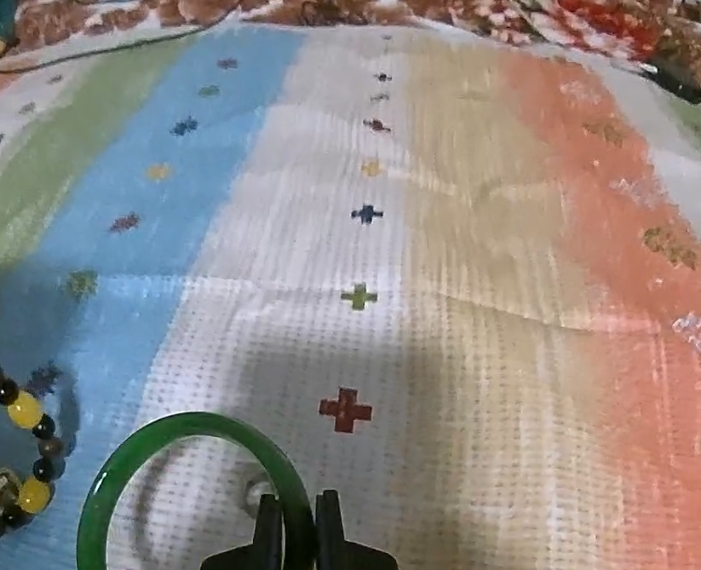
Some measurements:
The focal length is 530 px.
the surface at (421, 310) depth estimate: 0.234 metres
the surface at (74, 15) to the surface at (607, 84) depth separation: 0.147 metres
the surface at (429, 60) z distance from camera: 0.472 metres
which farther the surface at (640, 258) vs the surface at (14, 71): The surface at (14, 71)
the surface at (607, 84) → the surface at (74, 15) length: 0.695 metres
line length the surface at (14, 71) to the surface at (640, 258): 0.669 metres
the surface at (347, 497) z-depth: 0.175 metres
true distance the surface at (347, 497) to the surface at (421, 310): 0.092 metres
